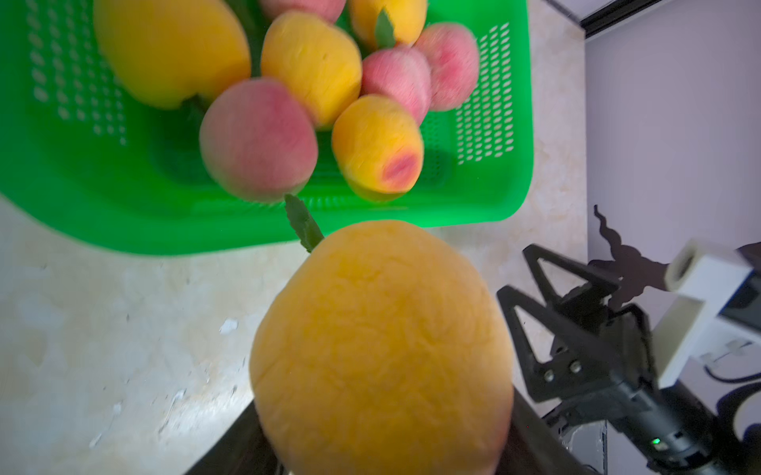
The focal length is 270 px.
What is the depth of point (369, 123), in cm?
18.6
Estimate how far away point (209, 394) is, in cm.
21.6
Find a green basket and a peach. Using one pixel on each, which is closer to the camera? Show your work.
Green basket: pixel (91, 179), depth ~ 12.2 cm
Peach: pixel (257, 137), depth ~ 15.0 cm
Comparison: 12.2 < 15.0
Closer to the camera: green basket
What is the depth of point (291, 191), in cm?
17.8
